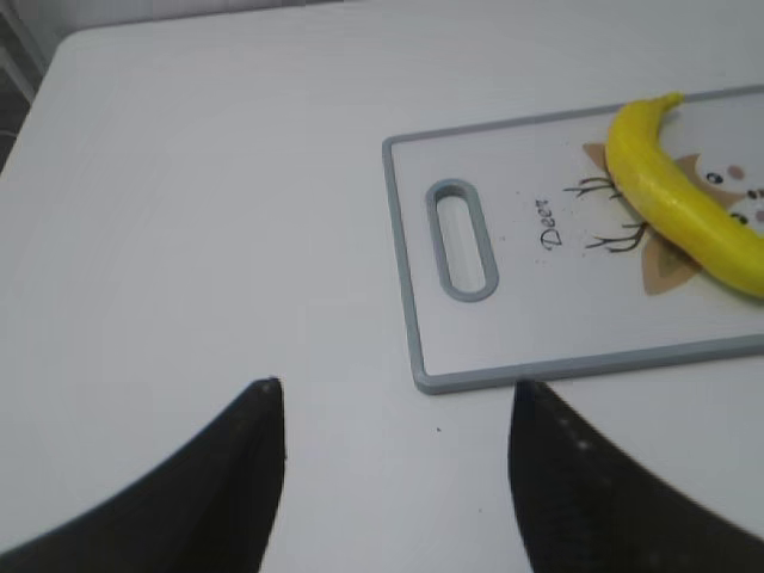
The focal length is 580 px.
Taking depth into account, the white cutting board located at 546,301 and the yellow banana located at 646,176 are eleven centimetres apart.
